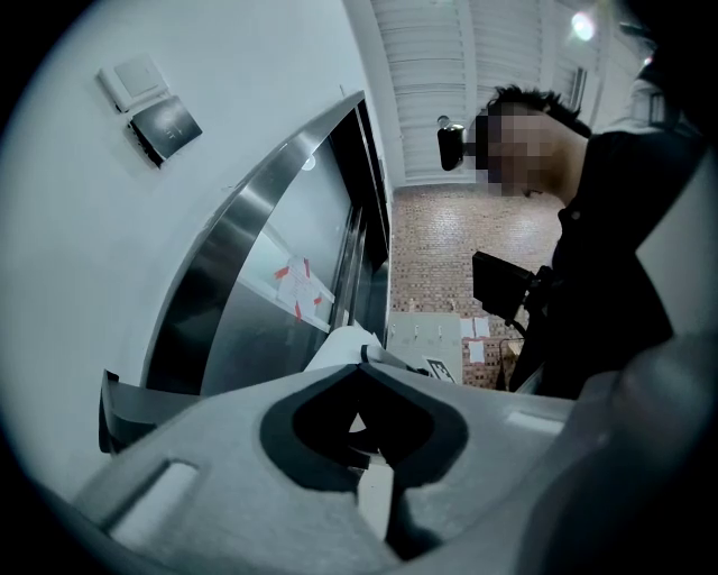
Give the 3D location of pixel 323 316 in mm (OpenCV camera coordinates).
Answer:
(-219, 186, 992)

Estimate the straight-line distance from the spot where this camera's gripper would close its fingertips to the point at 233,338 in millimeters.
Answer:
512

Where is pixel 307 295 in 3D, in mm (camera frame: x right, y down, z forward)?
(-265, 55, 838)

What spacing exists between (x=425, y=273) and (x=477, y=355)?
151.5 cm

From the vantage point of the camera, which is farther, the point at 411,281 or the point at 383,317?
the point at 411,281

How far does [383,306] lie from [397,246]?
1.587m

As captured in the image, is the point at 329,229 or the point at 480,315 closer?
the point at 329,229

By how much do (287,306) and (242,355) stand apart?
0.277 metres

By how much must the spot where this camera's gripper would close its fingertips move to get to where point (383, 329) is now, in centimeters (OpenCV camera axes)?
(26.6, 47.8, 185.9)

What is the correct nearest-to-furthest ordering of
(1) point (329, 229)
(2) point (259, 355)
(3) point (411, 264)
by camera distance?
1. (2) point (259, 355)
2. (1) point (329, 229)
3. (3) point (411, 264)

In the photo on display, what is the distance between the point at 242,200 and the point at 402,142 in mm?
4755

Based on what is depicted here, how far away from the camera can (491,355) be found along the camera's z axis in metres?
1.869

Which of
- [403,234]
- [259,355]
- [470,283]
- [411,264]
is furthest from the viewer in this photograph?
[403,234]

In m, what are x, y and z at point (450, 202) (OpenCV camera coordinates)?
(2.204, -2.017, 3.616)

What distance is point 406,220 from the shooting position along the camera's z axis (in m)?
3.579

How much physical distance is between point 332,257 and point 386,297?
122.9cm

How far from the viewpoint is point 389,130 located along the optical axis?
311.4cm

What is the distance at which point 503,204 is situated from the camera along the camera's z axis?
3217 millimetres

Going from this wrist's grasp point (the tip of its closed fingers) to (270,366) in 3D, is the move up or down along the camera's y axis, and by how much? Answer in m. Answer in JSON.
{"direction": "down", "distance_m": 0.254}

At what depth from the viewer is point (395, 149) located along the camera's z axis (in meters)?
3.517

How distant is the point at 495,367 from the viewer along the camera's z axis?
177.4 cm

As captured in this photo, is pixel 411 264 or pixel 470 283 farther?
pixel 411 264

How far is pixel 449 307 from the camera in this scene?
239.7 cm

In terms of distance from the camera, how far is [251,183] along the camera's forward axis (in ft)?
0.813

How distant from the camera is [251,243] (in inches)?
10.29

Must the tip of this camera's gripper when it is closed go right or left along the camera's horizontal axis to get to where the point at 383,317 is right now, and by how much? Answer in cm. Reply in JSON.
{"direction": "right", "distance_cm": 27.5}

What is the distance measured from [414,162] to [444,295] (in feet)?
12.452
